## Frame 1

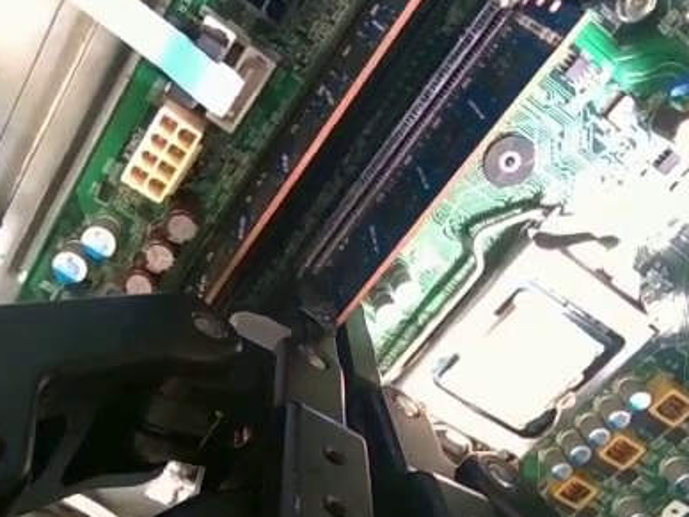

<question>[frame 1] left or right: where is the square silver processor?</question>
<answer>right</answer>
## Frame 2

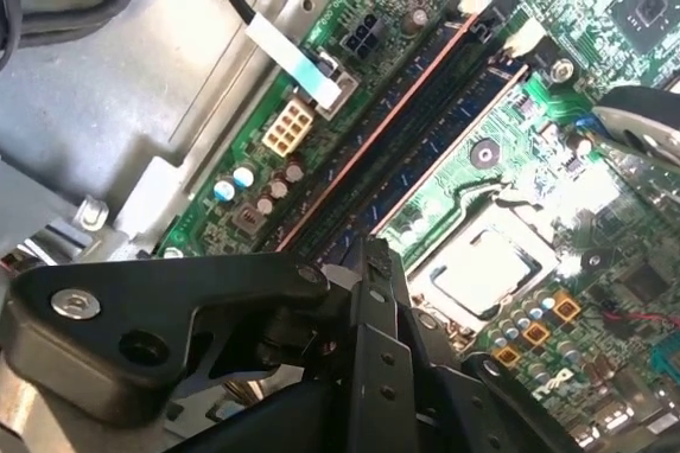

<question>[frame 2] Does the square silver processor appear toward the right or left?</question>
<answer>right</answer>
